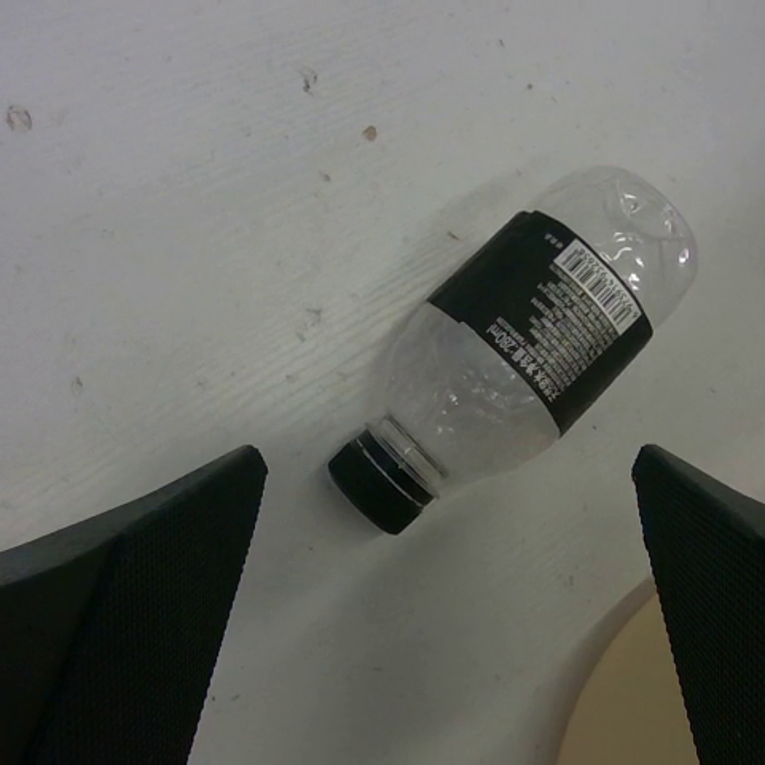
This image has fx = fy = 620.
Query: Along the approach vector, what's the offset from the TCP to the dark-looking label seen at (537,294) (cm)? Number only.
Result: 5.7
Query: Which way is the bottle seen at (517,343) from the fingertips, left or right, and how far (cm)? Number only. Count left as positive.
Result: -2.0
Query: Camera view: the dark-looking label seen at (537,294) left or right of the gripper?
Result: right
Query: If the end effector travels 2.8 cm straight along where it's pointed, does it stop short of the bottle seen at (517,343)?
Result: yes
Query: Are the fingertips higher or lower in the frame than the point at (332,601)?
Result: higher
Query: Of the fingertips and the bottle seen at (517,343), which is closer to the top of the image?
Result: the bottle seen at (517,343)
